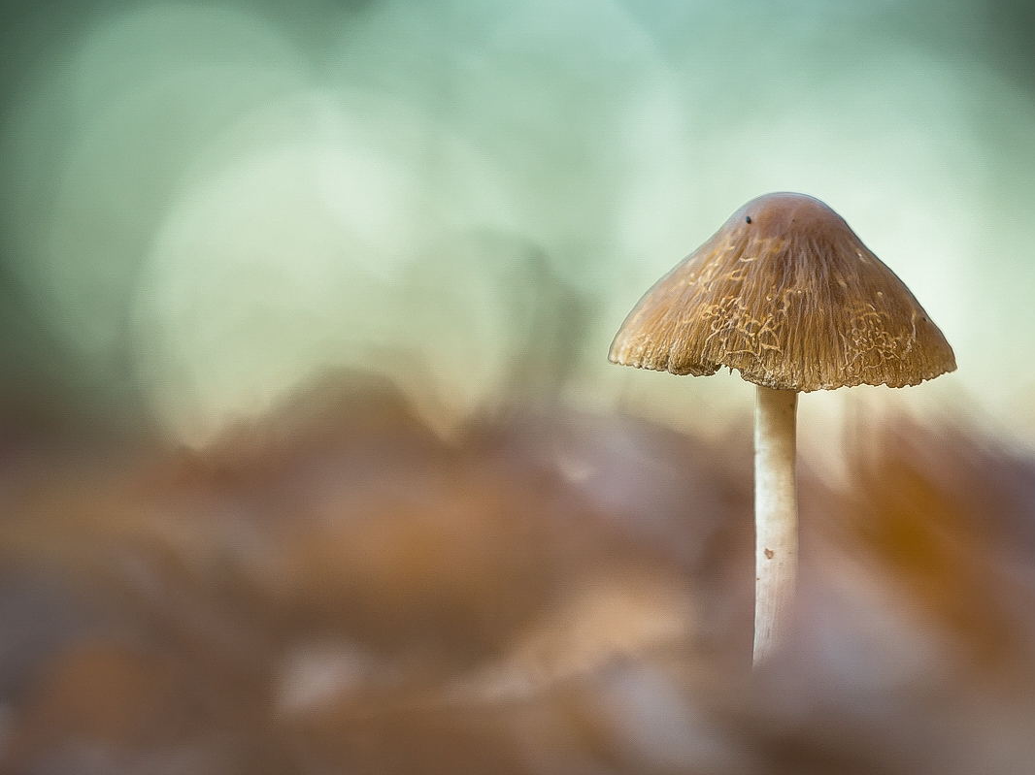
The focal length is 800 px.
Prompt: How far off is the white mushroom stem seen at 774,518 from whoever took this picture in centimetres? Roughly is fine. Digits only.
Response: 7

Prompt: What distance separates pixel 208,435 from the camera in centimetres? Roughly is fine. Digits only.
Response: 8

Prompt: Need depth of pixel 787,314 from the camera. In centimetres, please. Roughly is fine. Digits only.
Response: 6

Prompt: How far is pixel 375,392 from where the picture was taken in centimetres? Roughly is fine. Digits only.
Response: 8

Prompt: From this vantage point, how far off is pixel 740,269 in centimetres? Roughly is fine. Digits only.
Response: 6

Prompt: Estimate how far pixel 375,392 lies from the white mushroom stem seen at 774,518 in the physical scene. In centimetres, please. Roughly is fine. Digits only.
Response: 4

